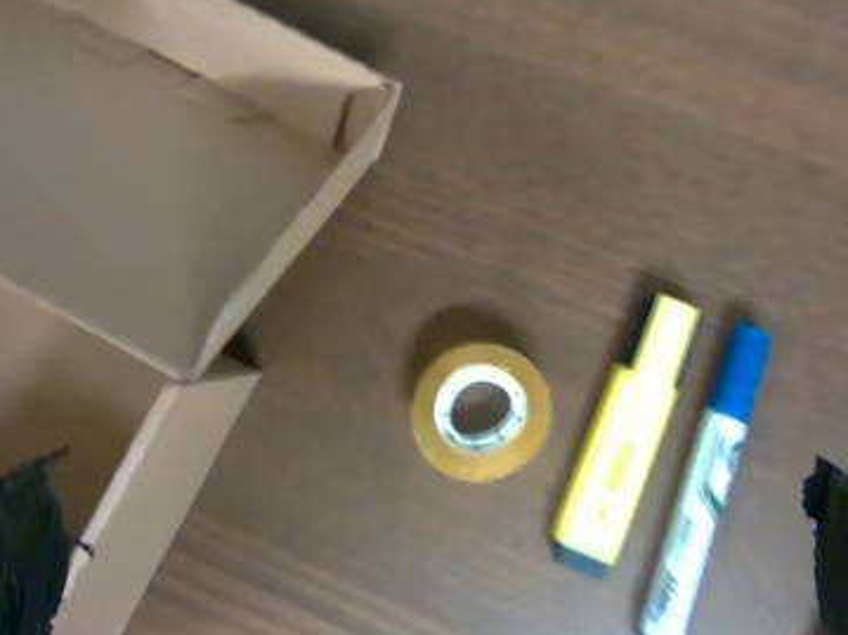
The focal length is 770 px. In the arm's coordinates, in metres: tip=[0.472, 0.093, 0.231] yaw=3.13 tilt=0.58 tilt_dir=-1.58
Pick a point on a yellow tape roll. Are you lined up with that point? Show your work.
Yellow tape roll: pixel (485, 454)
Where the gripper would land: (446, 397)
Offset right in the picture ≈ 0.016 m
Offset up in the picture ≈ -0.023 m
Picture right, in the arm's axes = (cos(yaw), sin(yaw)) = (cos(3.13), sin(3.13)) = (-1.000, 0.012)
Picture up, in the arm's axes = (-sin(yaw), cos(yaw)) = (-0.012, -1.000)
Move = offset right * picture right + offset up * picture up = 0.016 * (-1.000, 0.012) + (-0.023) * (-0.012, -1.000) = (-0.016, 0.023) m
Goal = tip + move = (0.472, 0.093) + (-0.016, 0.023) = (0.456, 0.116) m
Distance to move = sqrt((-0.016)^2 + 0.023^2) = 0.028 m
Lined up (within 0.02 m)? 0.028 >= 0.02, so no
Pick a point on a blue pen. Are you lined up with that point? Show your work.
Blue pen: pixel (726, 419)
Where the gripper would land: (446, 397)
Offset right in the picture ≈ 0.114 m
Offset up in the picture ≈ -0.008 m
Picture right, in the arm's axes = (cos(yaw), sin(yaw)) = (cos(3.13), sin(3.13)) = (-1.000, 0.012)
Picture up, in the arm's axes = (-sin(yaw), cos(yaw)) = (-0.012, -1.000)
Move = offset right * picture right + offset up * picture up = 0.114 * (-1.000, 0.012) + (-0.008) * (-0.012, -1.000) = (-0.114, 0.009) m
Goal = tip + move = (0.472, 0.093) + (-0.114, 0.009) = (0.358, 0.102) m
Distance to move = sqrt((-0.114)^2 + 0.009^2) = 0.114 m
Lined up (within 0.02 m)? 0.114 >= 0.02, so no
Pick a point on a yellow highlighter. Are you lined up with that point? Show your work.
Yellow highlighter: pixel (636, 404)
Where the gripper would land: (446, 397)
Offset right in the picture ≈ 0.077 m
Offset up in the picture ≈ -0.002 m
Picture right, in the arm's axes = (cos(yaw), sin(yaw)) = (cos(3.13), sin(3.13)) = (-1.000, 0.012)
Picture up, in the arm's axes = (-sin(yaw), cos(yaw)) = (-0.012, -1.000)
Move = offset right * picture right + offset up * picture up = 0.077 * (-1.000, 0.012) + (-0.002) * (-0.012, -1.000) = (-0.077, 0.003) m
Goal = tip + move = (0.472, 0.093) + (-0.077, 0.003) = (0.395, 0.096) m
Distance to move = sqrt((-0.077)^2 + 0.003^2) = 0.077 m
Lined up (within 0.02 m)? 0.077 >= 0.02, so no
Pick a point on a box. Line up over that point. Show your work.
Box: pixel (34, 152)
Where the gripper would land: (446, 397)
Offset right in the picture ≈ -0.149 m
Offset up in the picture ≈ 0.087 m
Picture right, in the arm's axes = (cos(yaw), sin(yaw)) = (cos(3.13), sin(3.13)) = (-1.000, 0.012)
Picture up, in the arm's axes = (-sin(yaw), cos(yaw)) = (-0.012, -1.000)
Move = offset right * picture right + offset up * picture up = -0.149 * (-1.000, 0.012) + 0.087 * (-0.012, -1.000) = (0.148, -0.089) m
Goal = tip + move = (0.472, 0.093) + (0.148, -0.089) = (0.620, 0.004) m
Distance to move = sqrt(0.148^2 + (-0.089)^2) = 0.173 m
Already lined up (within 0.02 m)? 0.173 >= 0.02, so no
